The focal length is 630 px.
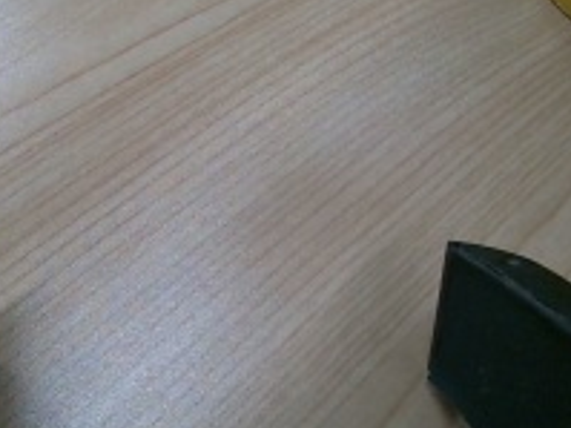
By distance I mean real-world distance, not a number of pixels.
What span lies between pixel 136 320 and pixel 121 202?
0.024 meters

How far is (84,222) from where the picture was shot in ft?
0.367

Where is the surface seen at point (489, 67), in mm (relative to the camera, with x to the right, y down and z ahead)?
(43, -32, 150)

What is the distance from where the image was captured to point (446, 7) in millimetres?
159

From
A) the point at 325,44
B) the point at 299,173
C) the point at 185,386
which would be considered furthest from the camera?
the point at 325,44

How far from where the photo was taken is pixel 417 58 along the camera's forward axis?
0.487ft

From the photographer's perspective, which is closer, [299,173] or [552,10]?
[299,173]

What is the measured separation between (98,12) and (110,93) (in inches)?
0.99

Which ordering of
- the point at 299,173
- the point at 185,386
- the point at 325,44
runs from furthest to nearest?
the point at 325,44 → the point at 299,173 → the point at 185,386

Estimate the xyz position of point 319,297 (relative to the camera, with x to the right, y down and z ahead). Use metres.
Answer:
(0.006, 0.015, 0.112)

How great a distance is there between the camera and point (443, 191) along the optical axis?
0.425 ft

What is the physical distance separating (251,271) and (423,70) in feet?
0.212

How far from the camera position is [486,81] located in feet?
0.484

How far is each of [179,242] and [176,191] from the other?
0.038ft

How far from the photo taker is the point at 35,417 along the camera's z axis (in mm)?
92

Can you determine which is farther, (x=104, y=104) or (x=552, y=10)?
(x=552, y=10)

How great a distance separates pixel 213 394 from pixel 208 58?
7.5 centimetres

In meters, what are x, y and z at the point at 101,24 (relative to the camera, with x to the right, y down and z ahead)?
(-0.042, -0.043, 0.139)

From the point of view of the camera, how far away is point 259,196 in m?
0.121

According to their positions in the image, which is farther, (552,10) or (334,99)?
(552,10)

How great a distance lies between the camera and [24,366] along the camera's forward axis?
0.096 m

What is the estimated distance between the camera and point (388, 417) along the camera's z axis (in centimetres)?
10.3
